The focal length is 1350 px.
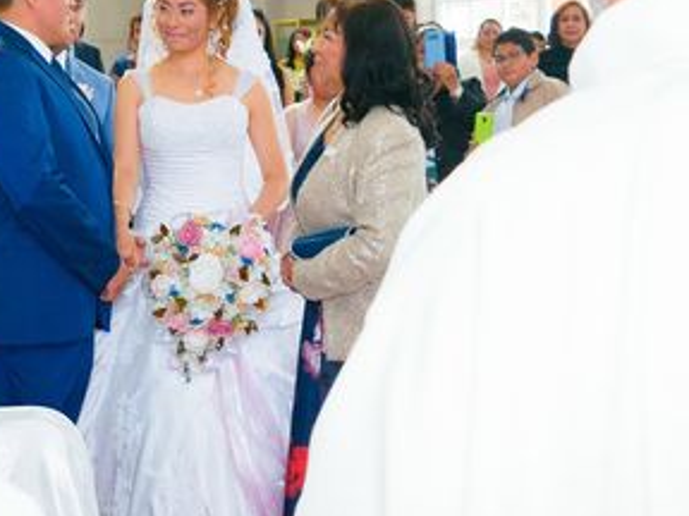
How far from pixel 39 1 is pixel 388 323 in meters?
2.62

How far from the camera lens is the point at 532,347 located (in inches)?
48.7

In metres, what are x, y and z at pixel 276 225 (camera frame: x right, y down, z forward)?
(-0.23, -0.11, 4.51)

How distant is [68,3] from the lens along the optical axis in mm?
3744

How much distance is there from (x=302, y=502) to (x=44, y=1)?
260cm

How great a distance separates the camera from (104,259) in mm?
3713

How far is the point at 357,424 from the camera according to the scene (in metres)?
1.35

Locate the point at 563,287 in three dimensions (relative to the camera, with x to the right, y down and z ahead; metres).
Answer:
(0.19, 0.03, 1.23)

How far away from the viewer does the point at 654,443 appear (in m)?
1.22

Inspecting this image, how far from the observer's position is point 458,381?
126 cm

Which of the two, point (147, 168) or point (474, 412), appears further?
point (147, 168)

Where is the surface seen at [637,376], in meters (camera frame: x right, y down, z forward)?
(0.25, 0.10, 1.22)

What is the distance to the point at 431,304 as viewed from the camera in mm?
1284

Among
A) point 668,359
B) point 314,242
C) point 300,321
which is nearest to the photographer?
point 668,359

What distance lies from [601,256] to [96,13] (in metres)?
15.4

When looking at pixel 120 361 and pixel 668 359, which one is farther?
pixel 120 361

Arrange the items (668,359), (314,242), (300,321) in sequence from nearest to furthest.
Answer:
(668,359) < (314,242) < (300,321)

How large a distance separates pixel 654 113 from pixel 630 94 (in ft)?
0.11

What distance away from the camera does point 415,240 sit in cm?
134

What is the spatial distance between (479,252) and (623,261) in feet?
0.41

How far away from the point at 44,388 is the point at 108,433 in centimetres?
48

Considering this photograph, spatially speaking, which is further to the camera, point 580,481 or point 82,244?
point 82,244

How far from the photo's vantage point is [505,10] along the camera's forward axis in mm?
14704
